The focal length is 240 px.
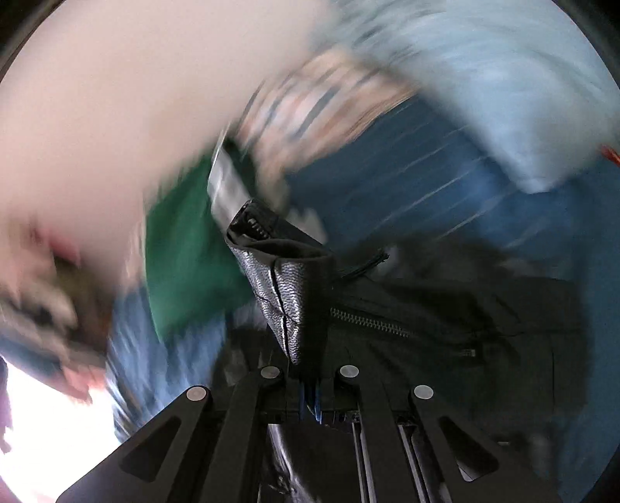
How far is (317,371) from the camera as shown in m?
0.076

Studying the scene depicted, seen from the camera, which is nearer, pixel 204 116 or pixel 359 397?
pixel 359 397

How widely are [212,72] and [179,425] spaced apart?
2.821ft

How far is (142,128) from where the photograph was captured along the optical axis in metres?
0.610

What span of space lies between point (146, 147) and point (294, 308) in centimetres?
95.9

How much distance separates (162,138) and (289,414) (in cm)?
94.0

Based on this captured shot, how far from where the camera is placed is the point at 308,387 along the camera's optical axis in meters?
0.077

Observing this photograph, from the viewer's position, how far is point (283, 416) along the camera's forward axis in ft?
0.209

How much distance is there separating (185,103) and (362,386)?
0.891m

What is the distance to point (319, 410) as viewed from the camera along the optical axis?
0.063 meters

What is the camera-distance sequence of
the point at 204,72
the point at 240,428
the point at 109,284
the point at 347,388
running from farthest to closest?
the point at 109,284
the point at 204,72
the point at 347,388
the point at 240,428

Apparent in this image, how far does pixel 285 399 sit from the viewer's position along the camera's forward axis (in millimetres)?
68

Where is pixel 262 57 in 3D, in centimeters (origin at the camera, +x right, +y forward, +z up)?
(-14.4, 54.4, 64.0)

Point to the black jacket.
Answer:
(446, 317)

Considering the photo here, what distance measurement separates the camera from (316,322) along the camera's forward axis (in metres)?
0.065

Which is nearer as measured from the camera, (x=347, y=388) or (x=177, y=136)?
(x=347, y=388)

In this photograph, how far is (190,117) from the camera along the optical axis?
64.6cm

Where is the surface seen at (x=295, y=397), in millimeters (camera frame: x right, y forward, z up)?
(-4, 68, -45)
